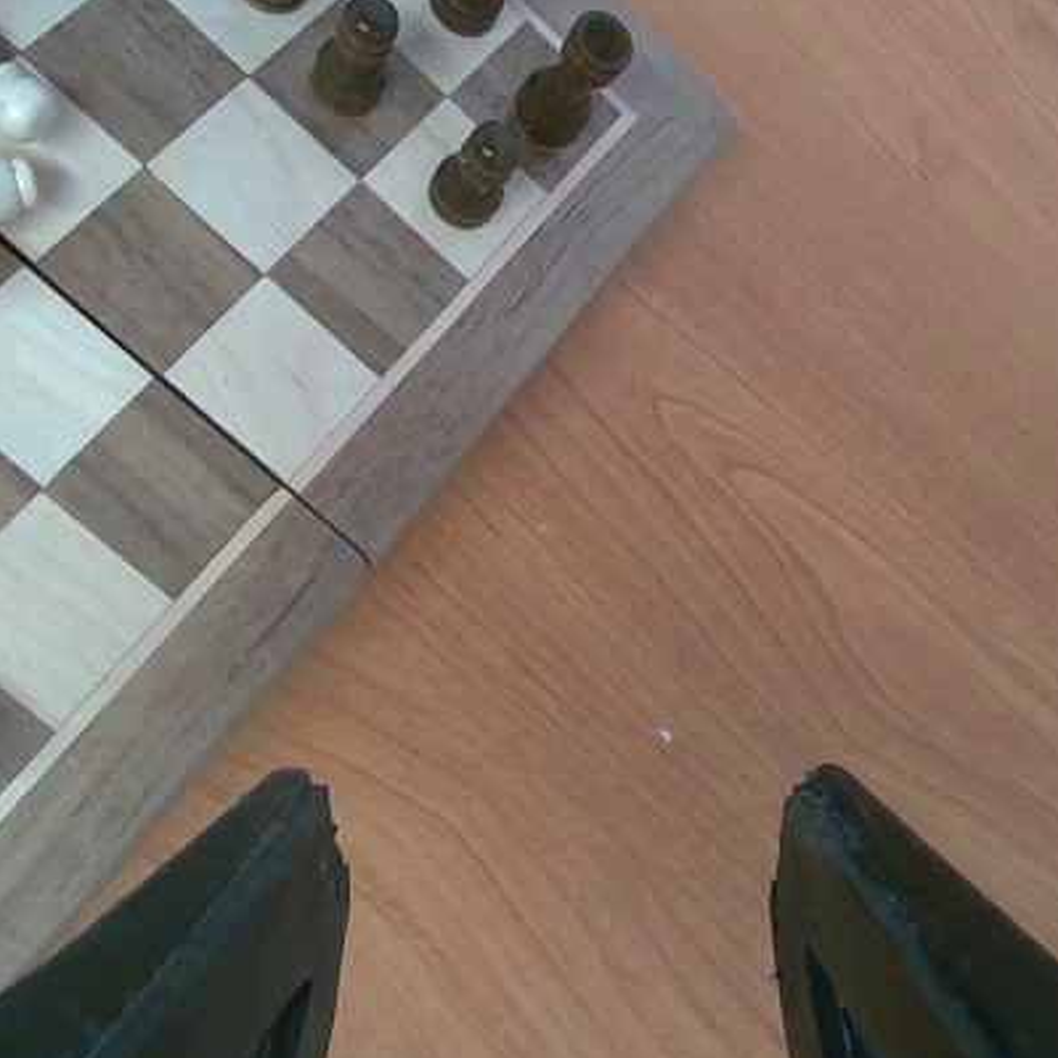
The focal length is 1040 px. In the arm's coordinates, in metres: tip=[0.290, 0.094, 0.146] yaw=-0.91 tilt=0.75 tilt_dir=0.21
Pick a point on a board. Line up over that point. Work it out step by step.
Board: at (285, 351)
Where the gripper would land: (315, 737)
Gap right in the image: about -0.015 m
Gap up in the image: about 0.075 m
Image right, in the arm's axes = (cos(yaw), sin(yaw)) = (cos(-0.91), sin(-0.91)) = (0.614, -0.790)
Image up, in the arm's axes = (-sin(yaw), cos(yaw)) = (0.790, 0.614)
Move = gap right * image right + gap up * image up = -0.015 * (0.614, -0.790) + 0.075 * (0.790, 0.614) = (0.050, 0.058) m
Target = tip + move = (0.290, 0.094) + (0.050, 0.058) = (0.340, 0.152) m
Distance to move = sqrt(0.050^2 + 0.058^2) = 0.077 m
Lined up before moving (within 0.02 m)? 0.077 >= 0.02, so no
